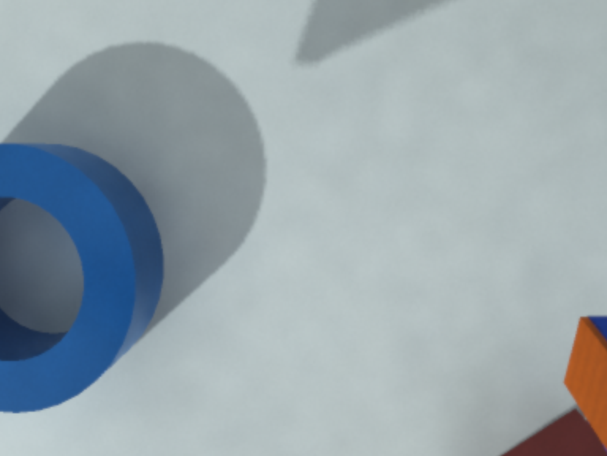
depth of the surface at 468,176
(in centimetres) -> Around 13.1 centimetres.
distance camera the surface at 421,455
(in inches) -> Roughly 5.5 inches.
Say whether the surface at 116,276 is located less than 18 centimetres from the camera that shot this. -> Yes.
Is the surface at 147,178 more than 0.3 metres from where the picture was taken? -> No.
